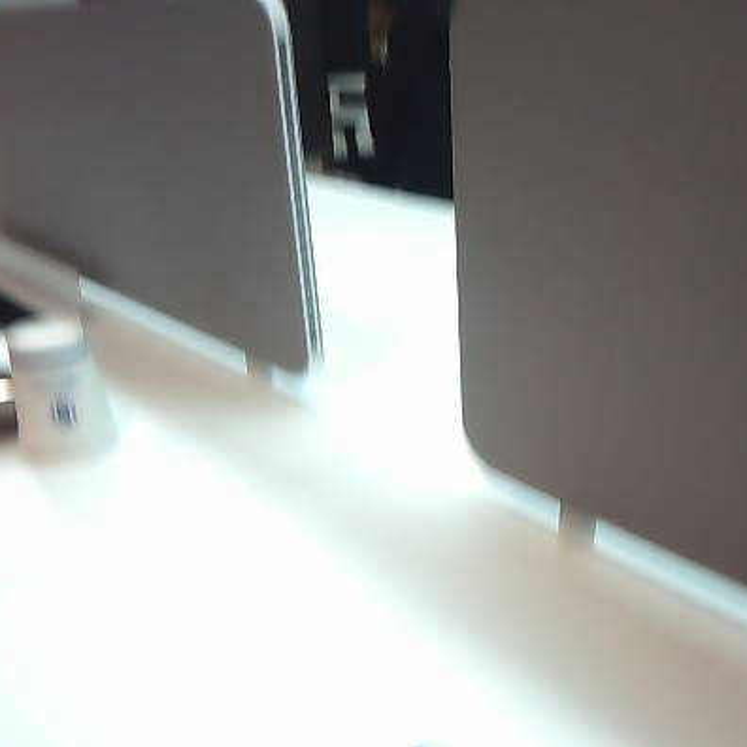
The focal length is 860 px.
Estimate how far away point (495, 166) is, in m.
0.490
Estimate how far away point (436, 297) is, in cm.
106.8
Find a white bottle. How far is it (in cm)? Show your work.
Pixel: (63, 410)
Opposite edges: (51, 317), (69, 454)
Span in the image = sqrt((69 - 51)^2 + (454 - 317)^2) = 138 px
Real span: about 10.7 cm
Distance from the camera = focal length * real span / span in the image = 860 * 10.7 / 138 = 66.7 cm
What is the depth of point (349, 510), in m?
0.596
